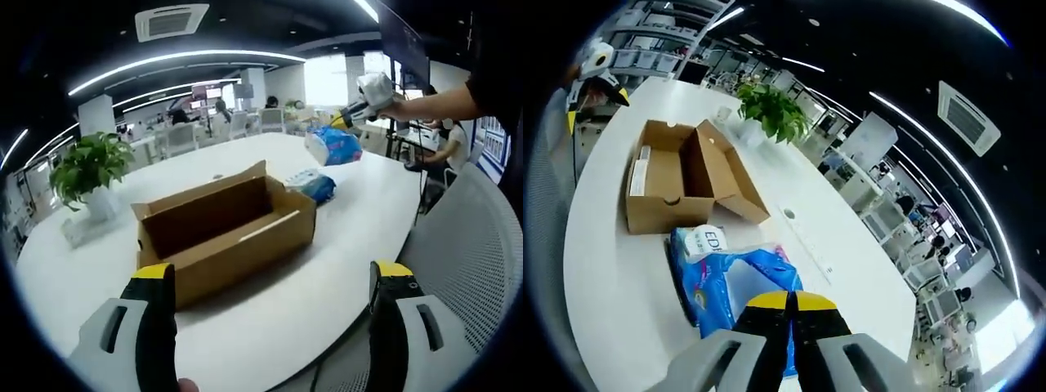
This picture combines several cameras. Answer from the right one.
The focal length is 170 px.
Can you tell how far the spot at column 922, row 237 is from the camera? -> 2.42 meters.
what depth is the spot at column 918, row 140 at -> 3.82 meters.
Order the spot at column 677, row 137 and the spot at column 897, row 131 by distance to the camera: which is closest? -> The spot at column 677, row 137.
What's the z-distance of the spot at column 913, row 136 from the camera? -> 3.96 meters.
For the spot at column 722, row 192 and the spot at column 827, row 126, whose distance to the camera is larger? -> The spot at column 827, row 126.
If I drew a straight line from the spot at column 922, row 237 to the spot at column 897, row 131, how long would it be? -> 4.02 meters.
